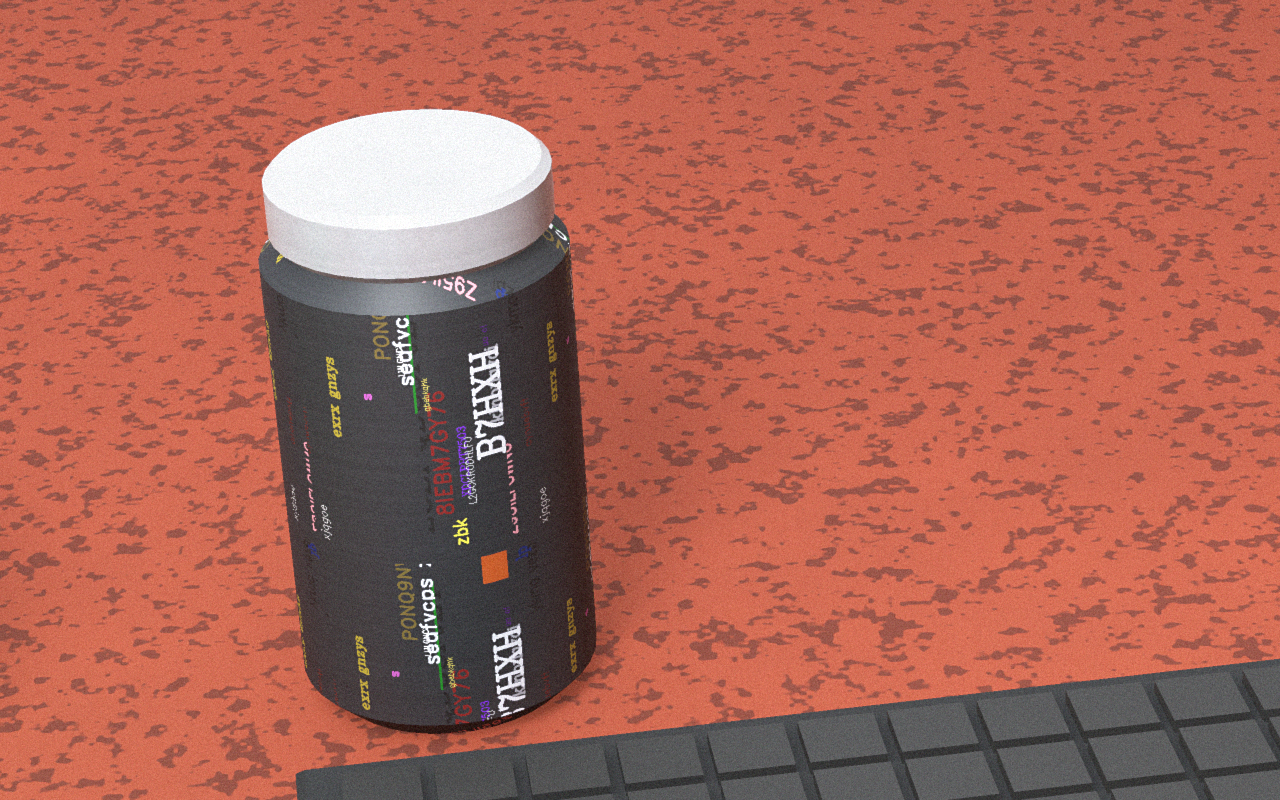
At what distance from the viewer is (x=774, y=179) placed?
3.291 ft

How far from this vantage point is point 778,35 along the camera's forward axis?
1.108 meters

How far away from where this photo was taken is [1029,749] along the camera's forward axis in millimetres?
693

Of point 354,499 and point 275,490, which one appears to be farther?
point 275,490

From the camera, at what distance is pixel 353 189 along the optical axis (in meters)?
0.697

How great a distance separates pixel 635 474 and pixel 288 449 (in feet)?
0.464

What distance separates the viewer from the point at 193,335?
92.9 cm

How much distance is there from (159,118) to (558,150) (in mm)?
134

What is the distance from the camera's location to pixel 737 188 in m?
0.999

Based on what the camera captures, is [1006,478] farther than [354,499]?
Yes

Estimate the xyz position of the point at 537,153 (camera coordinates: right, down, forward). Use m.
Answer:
(-0.021, -0.051, 0.709)

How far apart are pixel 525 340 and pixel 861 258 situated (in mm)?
263

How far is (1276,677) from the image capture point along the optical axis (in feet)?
2.337

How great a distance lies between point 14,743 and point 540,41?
42.8 centimetres

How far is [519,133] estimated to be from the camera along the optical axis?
28.32 inches

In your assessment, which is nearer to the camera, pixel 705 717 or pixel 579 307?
pixel 705 717

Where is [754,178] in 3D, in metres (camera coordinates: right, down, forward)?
(0.034, -0.065, 1.004)
